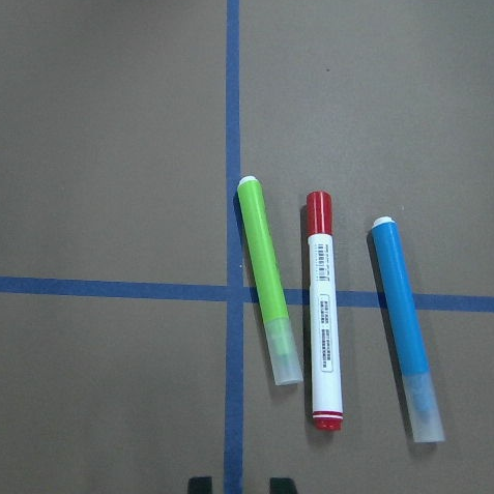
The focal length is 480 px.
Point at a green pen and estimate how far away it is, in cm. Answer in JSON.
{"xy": [283, 351], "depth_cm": 26.7}
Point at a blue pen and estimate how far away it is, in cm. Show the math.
Pixel: (416, 377)
Edge pixels: (384, 216), (429, 442)
Size in the image = √((429 − 384)² + (442 − 216)²) = 230 px
Actual size ≈ 13.1 cm
Distance = focal length × actual size ÷ size in the image = 480 × 13.1 ÷ 230 = 27.3 cm
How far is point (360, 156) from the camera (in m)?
0.34
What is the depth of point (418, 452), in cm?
25.6
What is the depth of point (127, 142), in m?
0.34
